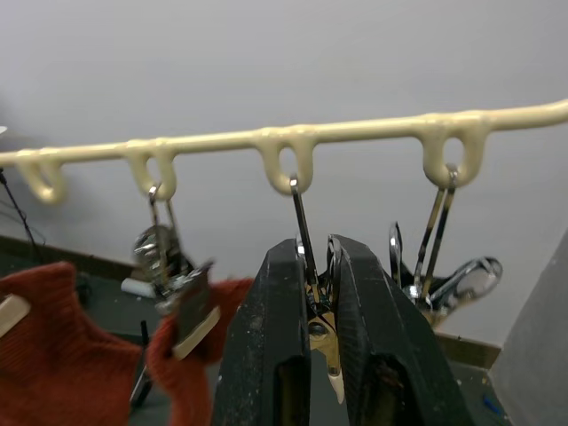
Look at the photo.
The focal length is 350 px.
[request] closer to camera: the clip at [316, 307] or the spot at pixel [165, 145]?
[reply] clip at [316, 307]
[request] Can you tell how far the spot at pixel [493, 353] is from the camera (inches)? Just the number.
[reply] 36.8
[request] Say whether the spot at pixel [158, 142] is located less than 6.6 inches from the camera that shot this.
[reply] yes
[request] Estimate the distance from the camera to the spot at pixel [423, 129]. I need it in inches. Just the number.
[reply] 3.9
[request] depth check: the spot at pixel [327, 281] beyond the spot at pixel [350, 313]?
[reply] yes
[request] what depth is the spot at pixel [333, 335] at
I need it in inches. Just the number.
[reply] 3.9
